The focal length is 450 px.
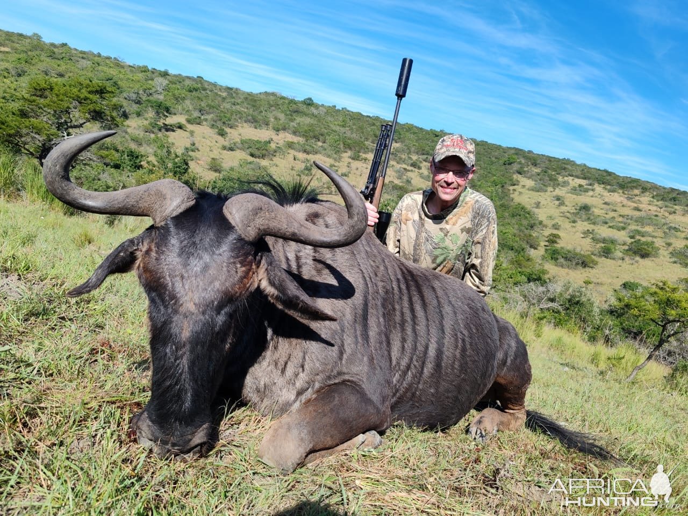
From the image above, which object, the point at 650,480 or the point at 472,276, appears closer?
the point at 650,480

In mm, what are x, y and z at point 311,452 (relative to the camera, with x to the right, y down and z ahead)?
(-215, 1291, 3008)

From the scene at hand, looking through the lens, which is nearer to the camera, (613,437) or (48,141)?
(613,437)

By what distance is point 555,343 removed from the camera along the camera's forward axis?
11719mm

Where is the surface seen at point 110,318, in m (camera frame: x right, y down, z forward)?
(-2.12, 0.55, 4.12)

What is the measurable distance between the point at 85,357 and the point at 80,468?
1248 millimetres

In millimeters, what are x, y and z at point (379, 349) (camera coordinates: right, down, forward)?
(295, 769, 3807)

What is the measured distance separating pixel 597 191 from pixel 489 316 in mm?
65842

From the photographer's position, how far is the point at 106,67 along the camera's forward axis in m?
56.0

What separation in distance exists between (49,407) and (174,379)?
0.87 metres

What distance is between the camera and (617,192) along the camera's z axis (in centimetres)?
6347

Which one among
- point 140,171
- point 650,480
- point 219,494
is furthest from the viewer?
point 140,171

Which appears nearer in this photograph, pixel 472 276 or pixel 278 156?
pixel 472 276

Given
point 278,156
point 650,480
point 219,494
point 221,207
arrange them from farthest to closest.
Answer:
point 278,156 > point 650,480 > point 221,207 > point 219,494

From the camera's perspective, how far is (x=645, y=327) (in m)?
14.5

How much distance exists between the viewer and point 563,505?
122 inches

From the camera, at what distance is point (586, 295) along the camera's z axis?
56.8 feet

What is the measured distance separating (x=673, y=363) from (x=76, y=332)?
43.5 feet

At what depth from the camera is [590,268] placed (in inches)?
1139

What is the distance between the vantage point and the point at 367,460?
3148 millimetres

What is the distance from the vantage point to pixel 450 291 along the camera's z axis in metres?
4.70

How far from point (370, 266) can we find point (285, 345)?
116 cm

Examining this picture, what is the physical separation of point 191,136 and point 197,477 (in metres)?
36.6
